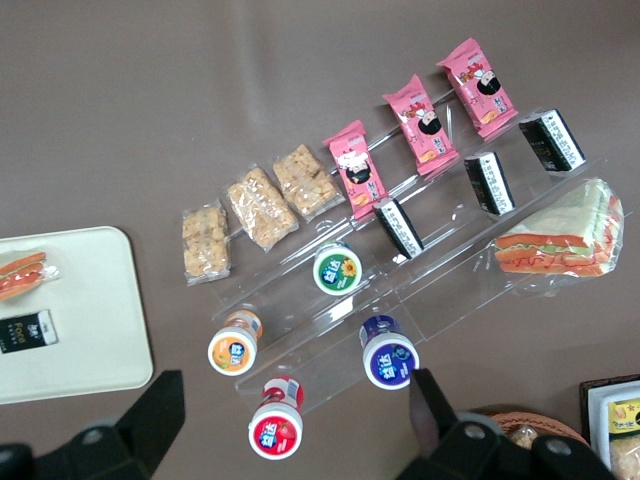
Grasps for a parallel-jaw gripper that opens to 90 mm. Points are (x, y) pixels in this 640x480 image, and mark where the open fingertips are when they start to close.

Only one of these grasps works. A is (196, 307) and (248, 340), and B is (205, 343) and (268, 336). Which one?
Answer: B

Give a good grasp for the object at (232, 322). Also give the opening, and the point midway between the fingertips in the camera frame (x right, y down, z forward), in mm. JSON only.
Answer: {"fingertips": [[210, 328], [264, 358]], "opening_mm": 76, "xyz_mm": [-108, 127, 475]}

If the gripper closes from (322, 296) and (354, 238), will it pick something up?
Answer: Yes

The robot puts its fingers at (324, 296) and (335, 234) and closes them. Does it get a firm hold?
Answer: Yes

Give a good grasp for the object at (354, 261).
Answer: [[306, 272], [367, 261]]

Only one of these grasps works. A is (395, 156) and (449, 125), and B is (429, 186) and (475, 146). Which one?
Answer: A

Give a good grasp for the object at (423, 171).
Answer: [[394, 149], [443, 118]]

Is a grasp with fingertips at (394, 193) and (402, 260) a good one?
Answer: Yes

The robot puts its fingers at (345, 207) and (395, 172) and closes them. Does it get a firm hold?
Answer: No

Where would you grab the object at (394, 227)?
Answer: [[378, 238], [413, 217]]

